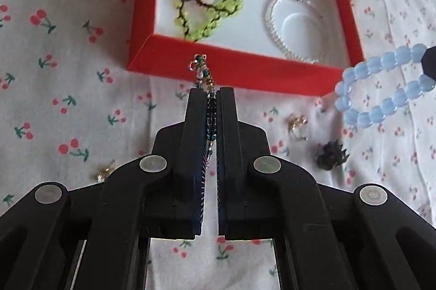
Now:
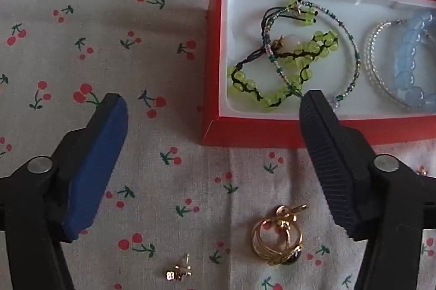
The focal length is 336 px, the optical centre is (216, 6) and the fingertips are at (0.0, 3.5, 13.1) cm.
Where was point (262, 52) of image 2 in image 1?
out of view
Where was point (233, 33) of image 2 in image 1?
out of view
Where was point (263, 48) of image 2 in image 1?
out of view
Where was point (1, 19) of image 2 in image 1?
out of view
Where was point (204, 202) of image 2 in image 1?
[130, 114]
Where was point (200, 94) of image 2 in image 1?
[129, 30]
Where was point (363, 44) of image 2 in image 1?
[262, 10]
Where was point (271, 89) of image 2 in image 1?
[198, 25]
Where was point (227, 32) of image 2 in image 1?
out of view
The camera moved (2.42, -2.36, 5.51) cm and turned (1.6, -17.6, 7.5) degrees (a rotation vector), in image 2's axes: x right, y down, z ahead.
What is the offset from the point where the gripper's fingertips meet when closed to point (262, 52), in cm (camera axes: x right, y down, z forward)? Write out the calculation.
In image 1: out of view, so can't triangulate
Depth by eye ≈ 16.9 cm
Right of the camera = (x - centre x) × depth / focal length = (262 - 216) × 16.9 / 336 = 2.3 cm
Down from the camera = (y - centre y) × depth / focal length = (52 - 6) × 16.9 / 336 = 2.3 cm
Offset = (right, down, depth) - fingertips = (2.3, 2.3, 16.9) - (0.0, 3.5, 13.1) = (2.3, -1.2, 3.8) cm
Is that point where the fingertips would close? no
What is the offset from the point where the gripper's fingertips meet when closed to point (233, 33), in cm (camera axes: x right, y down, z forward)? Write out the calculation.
In image 1: out of view, so can't triangulate
Depth by eye ≈ 17.0 cm
Right of the camera = (x - centre x) × depth / focal length = (233 - 216) × 17.0 / 336 = 0.9 cm
Down from the camera = (y - centre y) × depth / focal length = (33 - 6) × 17.0 / 336 = 1.4 cm
Offset = (right, down, depth) - fingertips = (0.9, 1.4, 17.0) - (0.0, 3.5, 13.1) = (0.9, -2.1, 3.9) cm
Is that point where the fingertips would close? no
